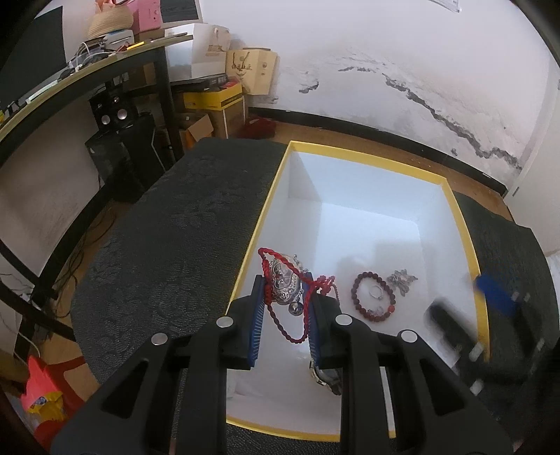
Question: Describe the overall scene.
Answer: A black robotic gripper hangs over a white, yellow-rimmed container on a dark surface, holding something with red cord. A few pieces of jewelry lie inside the container. Behind it are boxes, a scuffed pale wall and a dark curved table or shelf with items on it.

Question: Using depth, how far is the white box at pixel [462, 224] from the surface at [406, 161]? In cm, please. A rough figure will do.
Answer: 136 cm

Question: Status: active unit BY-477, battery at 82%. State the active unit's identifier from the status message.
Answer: BY-477

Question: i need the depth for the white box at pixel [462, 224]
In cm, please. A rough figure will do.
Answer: 19 cm

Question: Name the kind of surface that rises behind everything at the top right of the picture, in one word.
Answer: Wall

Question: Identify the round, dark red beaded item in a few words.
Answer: A beaded bracelet

